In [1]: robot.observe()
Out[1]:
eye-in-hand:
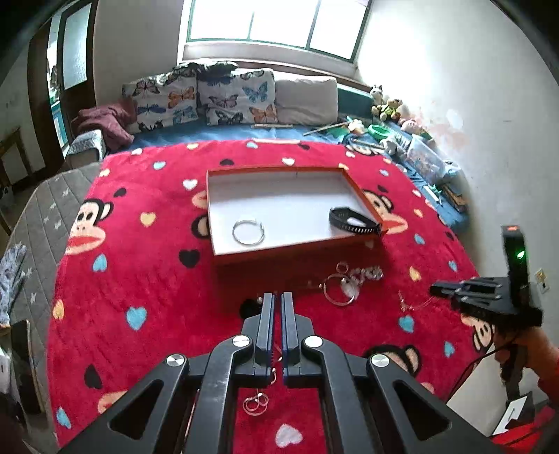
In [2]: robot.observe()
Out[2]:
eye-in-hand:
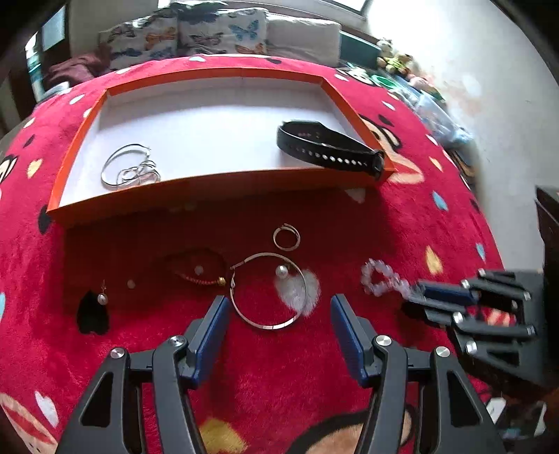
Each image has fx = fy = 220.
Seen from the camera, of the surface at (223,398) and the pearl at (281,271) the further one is the pearl at (281,271).
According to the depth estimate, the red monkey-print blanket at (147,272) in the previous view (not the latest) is 10 inches from the camera.
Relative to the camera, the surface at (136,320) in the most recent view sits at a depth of 4 inches.
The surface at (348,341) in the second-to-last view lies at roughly 10 inches from the camera.
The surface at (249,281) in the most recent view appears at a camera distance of 5 inches.
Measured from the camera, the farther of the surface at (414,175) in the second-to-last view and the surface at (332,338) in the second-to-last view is the surface at (414,175) in the second-to-last view.
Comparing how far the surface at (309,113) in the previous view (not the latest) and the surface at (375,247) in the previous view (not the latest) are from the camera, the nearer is the surface at (375,247) in the previous view (not the latest).
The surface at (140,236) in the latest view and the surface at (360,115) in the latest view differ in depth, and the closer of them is the surface at (140,236) in the latest view.
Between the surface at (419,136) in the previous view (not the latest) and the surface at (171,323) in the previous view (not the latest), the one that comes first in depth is the surface at (171,323) in the previous view (not the latest).
